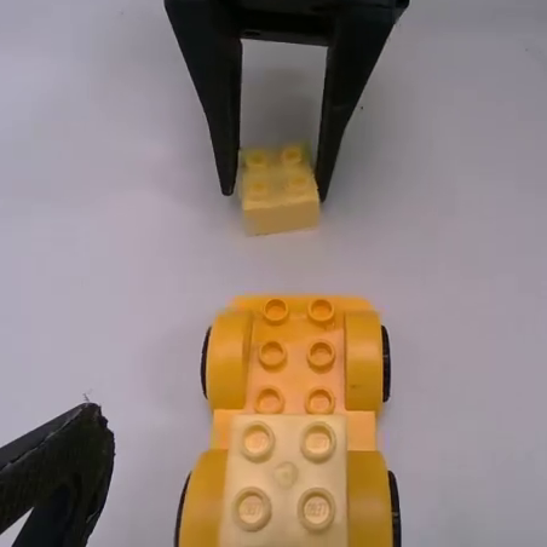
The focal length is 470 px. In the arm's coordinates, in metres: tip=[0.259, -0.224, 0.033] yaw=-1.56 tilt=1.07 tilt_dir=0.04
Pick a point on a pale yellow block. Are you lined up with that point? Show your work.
Pale yellow block: pixel (283, 488)
Going straight down, the gripper lands at: (341, 468)
Gap right in the image: about -0.015 m
Gap up in the image: about -0.005 m
Image right, in the arm's axes = (cos(yaw), sin(yaw)) = (cos(-1.56), sin(-1.56)) = (0.011, -1.000)
Image up, in the arm's axes = (-sin(yaw), cos(yaw)) = (1.000, 0.011)
Move = gap right * image right + gap up * image up = -0.015 * (0.011, -1.000) + (-0.005) * (1.000, 0.011) = (-0.005, 0.015) m
Target = tip + move = (0.259, -0.224) + (-0.005, 0.015) = (0.254, -0.209) m
Distance to move = sqrt((-0.005)^2 + 0.015^2) = 0.016 m
Lined up (within 0.02 m)? 0.016 < 0.02, so yes
